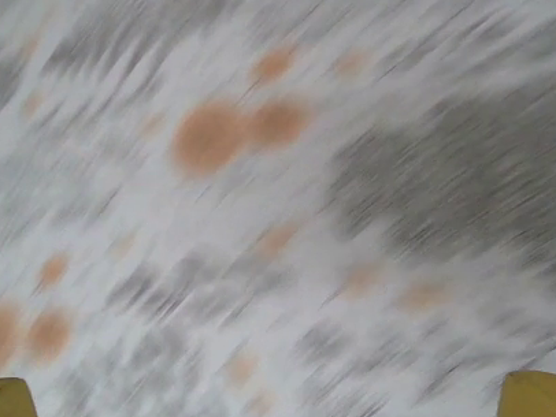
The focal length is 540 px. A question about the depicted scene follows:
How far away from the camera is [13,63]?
0.397m

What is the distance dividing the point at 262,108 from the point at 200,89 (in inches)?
1.82

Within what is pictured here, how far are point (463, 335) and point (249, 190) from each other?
125mm

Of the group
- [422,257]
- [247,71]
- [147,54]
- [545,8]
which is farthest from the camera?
[147,54]

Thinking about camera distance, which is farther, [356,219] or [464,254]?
[356,219]

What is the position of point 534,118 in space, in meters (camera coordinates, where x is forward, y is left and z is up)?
(0.242, -0.115, 0.041)

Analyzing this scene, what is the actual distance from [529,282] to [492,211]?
0.110 feet

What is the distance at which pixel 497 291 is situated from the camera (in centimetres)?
22.2

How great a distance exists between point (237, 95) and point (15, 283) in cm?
17.5

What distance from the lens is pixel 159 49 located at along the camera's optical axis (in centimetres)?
34.5

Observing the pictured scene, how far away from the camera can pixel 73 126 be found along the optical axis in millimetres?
348

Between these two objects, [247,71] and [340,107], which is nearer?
[340,107]

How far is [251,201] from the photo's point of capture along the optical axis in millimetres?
279

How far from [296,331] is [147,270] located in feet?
0.301

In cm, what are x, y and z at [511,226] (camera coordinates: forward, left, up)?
(22.9, -9.9, -0.7)

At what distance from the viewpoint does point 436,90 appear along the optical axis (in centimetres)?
26.4

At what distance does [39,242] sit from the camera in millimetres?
322

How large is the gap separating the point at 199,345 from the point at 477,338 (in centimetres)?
12.7

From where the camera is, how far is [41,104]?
368 millimetres

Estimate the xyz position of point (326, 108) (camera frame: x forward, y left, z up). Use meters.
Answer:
(0.283, -0.025, 0.053)

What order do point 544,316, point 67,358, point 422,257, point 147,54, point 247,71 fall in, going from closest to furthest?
point 544,316 < point 422,257 < point 67,358 < point 247,71 < point 147,54

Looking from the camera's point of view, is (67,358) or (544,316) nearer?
(544,316)

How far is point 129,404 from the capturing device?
10.35 inches
